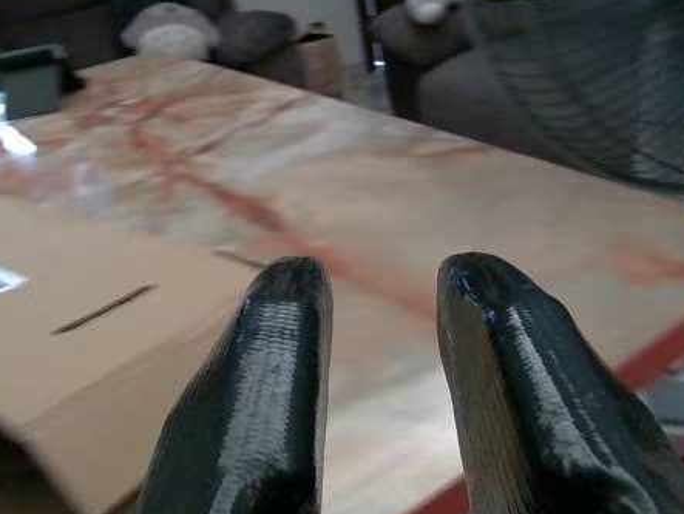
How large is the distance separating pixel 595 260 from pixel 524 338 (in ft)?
0.685

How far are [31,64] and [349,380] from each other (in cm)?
68.1

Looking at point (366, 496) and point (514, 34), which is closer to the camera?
point (366, 496)

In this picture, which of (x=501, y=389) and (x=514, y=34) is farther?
(x=514, y=34)

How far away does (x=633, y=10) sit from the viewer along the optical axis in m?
0.348

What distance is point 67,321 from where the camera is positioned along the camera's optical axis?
0.744ft

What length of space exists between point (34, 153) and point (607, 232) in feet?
1.545

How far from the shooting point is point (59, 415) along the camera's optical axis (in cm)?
18.1

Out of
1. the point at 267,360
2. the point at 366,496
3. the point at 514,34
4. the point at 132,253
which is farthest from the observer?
the point at 514,34

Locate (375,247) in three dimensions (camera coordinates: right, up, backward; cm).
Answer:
(1.6, 0.5, -29.8)

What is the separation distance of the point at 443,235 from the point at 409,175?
0.074m

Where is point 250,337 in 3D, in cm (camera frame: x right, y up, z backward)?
(-1.0, -0.9, -6.9)

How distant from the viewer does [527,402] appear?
64 millimetres

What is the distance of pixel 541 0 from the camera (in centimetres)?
35.2

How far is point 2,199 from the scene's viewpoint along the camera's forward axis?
1.228 feet

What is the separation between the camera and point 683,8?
0.340 meters

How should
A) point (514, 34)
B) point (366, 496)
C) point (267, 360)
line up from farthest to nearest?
point (514, 34), point (366, 496), point (267, 360)

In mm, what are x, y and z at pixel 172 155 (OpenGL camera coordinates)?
(-129, 77, -470)

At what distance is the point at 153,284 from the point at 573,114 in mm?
273

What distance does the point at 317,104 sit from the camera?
0.520 meters

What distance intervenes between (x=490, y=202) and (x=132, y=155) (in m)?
0.299

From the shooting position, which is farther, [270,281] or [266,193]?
[266,193]

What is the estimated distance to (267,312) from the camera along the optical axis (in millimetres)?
72
